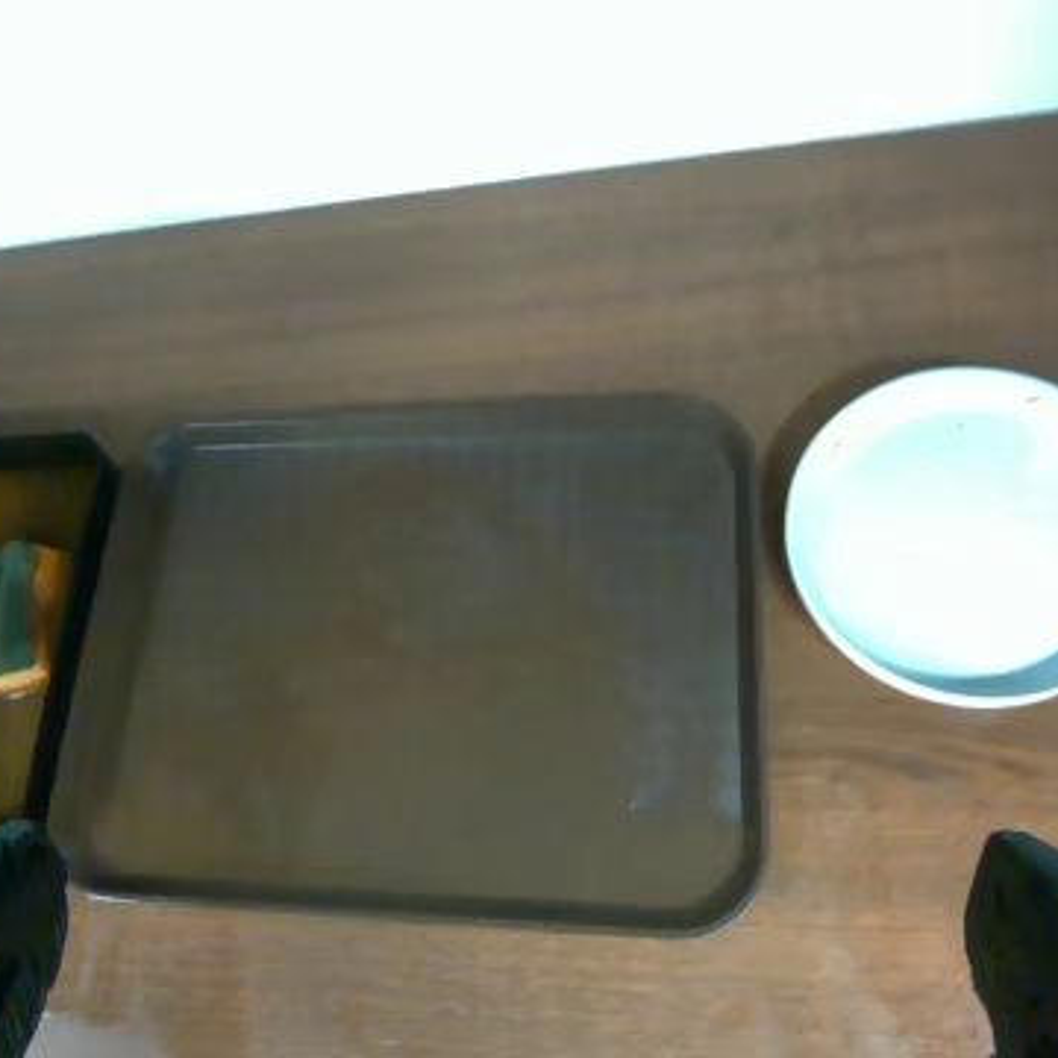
Question: Does the large tray at pixel (433, 662) have a width larger than 84 cm? Return a boolean.
Answer: False

Question: What's the camera depth reading for the large tray at pixel (433, 662)?
Answer: 56.3 cm.

